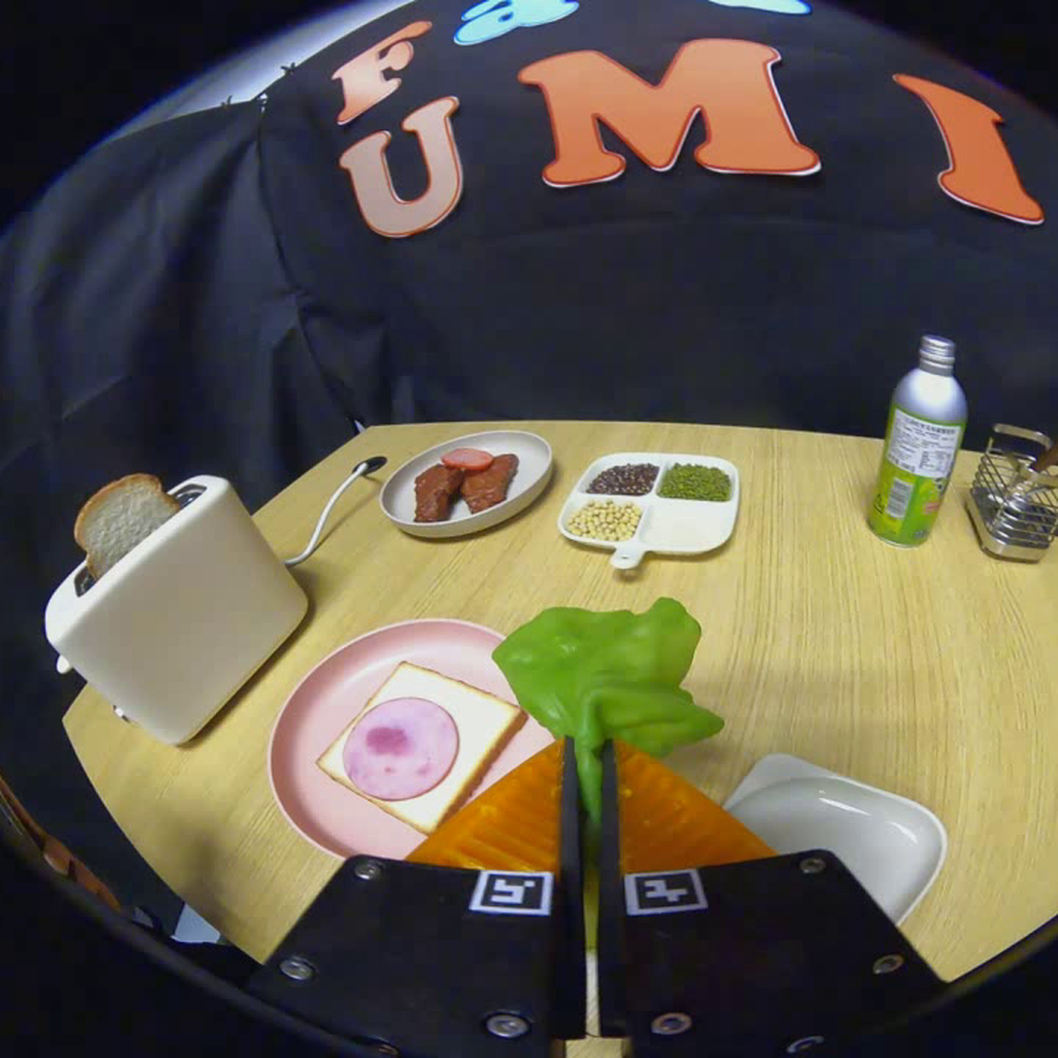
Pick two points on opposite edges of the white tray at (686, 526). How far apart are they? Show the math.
Real size: about 16.5 cm
Edge pixels: (559, 511), (736, 511)
Size in the image = 736 - 559 = 177 px
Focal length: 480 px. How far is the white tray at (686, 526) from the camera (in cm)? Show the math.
Depth = focal length * real size / size in the image = 480 * 16.5 / 177 = 44.7 cm
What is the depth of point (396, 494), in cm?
54.5
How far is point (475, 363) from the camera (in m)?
0.85
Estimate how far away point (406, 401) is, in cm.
104.9
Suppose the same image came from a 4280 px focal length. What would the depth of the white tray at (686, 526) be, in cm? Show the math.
Depth = focal length * real size / size in the image = 4280 * 16.5 / 177 = 399.0 cm
